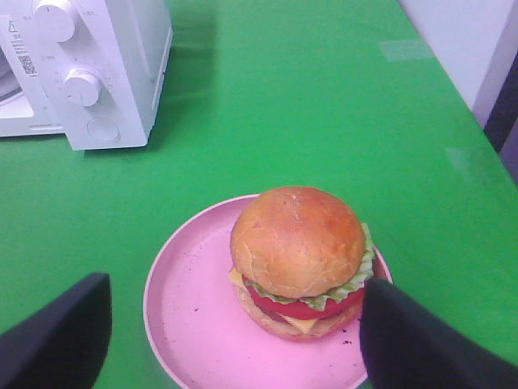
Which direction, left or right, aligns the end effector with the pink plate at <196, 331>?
That's left.
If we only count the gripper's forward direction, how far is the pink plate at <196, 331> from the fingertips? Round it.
That'd be 21 centimetres.
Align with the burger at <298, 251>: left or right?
Right, no doubt.
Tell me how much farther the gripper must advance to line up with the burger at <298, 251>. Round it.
Around 19 centimetres forward.
